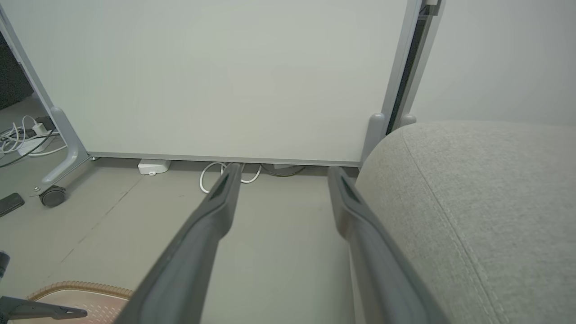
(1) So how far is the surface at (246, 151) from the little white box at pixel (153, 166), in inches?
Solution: 13.7 in.
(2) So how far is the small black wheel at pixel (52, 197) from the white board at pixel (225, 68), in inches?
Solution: 26.0 in.
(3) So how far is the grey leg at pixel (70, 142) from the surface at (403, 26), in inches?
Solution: 40.6 in.
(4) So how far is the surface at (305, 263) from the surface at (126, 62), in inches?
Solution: 26.7 in.
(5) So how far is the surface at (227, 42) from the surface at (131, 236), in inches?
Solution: 21.6 in.
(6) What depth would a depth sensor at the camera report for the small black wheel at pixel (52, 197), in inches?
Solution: 25.1 in.
